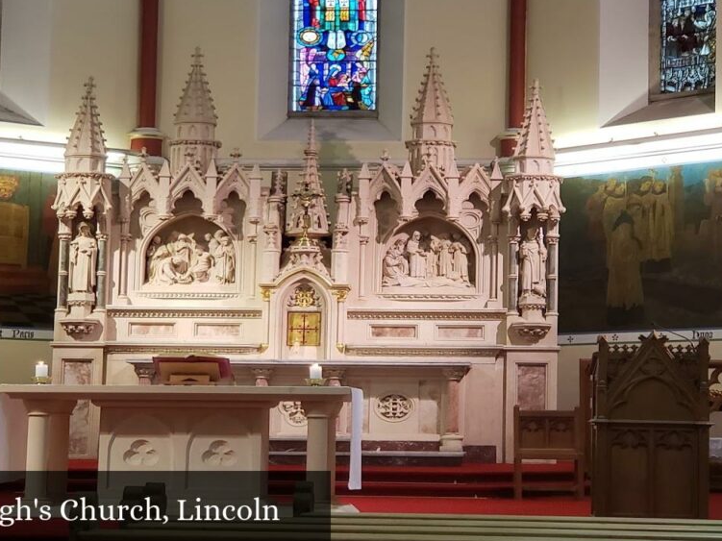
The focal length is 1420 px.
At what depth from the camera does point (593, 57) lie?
18.7 meters

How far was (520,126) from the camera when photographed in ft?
62.1

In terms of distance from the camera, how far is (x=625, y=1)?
61.8ft

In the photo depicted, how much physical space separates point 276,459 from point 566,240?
17.2 ft

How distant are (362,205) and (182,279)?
2.34m

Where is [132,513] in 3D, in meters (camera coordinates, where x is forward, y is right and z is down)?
(8.32, -1.35, 1.43)

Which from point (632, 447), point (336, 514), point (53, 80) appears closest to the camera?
point (336, 514)

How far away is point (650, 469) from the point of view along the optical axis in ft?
35.4

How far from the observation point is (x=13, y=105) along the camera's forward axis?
61.8 feet

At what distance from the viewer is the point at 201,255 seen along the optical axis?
16.9 m

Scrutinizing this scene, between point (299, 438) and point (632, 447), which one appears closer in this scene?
point (632, 447)

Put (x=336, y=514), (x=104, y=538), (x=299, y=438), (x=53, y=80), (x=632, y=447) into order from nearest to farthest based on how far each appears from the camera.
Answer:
(x=104, y=538), (x=336, y=514), (x=632, y=447), (x=299, y=438), (x=53, y=80)

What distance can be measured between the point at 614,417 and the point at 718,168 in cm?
727

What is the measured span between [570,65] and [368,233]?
4.26 m

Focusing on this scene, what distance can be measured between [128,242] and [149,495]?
337 inches

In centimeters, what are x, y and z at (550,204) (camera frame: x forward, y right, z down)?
(1628, 218, -76)

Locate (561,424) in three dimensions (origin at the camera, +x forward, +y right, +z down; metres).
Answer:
(14.05, 1.99, 1.53)

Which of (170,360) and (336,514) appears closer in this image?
(336,514)

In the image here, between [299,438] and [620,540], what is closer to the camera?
[620,540]

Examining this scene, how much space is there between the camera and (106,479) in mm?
11633

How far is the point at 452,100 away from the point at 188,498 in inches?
368

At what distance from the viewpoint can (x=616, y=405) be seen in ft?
35.8

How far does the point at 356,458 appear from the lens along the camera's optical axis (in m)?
12.3
